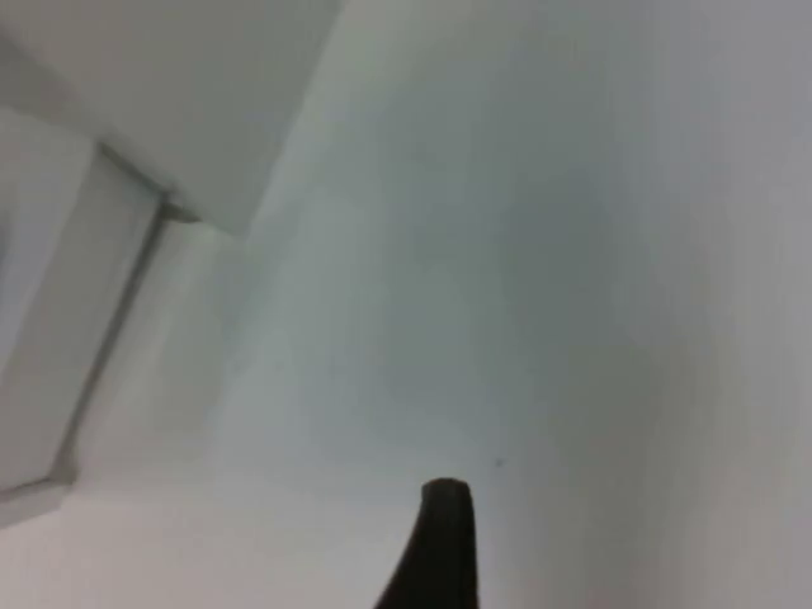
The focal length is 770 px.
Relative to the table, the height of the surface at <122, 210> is 59 millimetres.
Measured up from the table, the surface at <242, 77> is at 60 millimetres.
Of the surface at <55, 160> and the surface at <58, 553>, the surface at <58, 553> is lower.
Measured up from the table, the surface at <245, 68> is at 61 millimetres.
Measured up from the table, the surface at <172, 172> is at 78 millimetres.
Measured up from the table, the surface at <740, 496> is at 0 millimetres.
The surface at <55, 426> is 37 millimetres above the table.
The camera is 306 millimetres above the table.
